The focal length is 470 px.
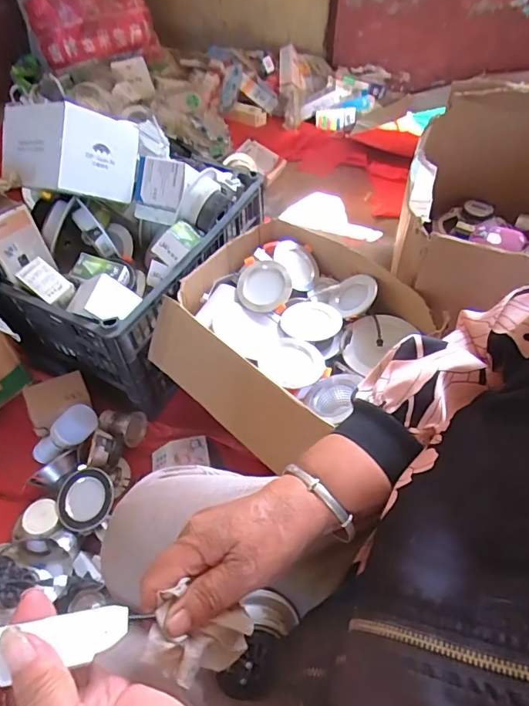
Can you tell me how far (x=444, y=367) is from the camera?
1.082ft

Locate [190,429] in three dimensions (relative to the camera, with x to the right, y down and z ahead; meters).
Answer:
(-0.142, 0.147, 0.914)

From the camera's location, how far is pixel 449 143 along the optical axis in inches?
36.69

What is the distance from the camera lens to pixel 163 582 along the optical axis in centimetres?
28.2

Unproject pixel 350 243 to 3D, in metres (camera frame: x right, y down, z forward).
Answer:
(0.241, -0.307, 1.308)

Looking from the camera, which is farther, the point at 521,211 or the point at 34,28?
the point at 34,28

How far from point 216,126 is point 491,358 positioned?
4.711 feet

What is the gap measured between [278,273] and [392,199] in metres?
0.711

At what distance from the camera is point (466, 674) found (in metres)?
0.185

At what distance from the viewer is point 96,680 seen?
0.265 meters

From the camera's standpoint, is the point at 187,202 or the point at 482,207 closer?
the point at 187,202

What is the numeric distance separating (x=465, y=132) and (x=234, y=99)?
116.5 cm

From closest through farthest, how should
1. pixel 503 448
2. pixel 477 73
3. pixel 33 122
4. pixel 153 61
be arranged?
pixel 503 448 < pixel 33 122 < pixel 477 73 < pixel 153 61

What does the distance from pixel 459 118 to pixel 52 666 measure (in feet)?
3.501

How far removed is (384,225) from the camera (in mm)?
1342

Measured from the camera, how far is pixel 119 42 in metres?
1.808

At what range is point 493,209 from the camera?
106.4cm

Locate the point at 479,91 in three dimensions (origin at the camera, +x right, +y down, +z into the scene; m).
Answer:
(0.446, -0.542, 0.957)

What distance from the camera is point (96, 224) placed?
859 millimetres

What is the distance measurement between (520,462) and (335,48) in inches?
97.55

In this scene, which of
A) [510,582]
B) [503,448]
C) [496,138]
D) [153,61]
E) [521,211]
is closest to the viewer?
[510,582]

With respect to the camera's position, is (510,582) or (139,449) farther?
(139,449)

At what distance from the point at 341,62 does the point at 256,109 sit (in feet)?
2.668
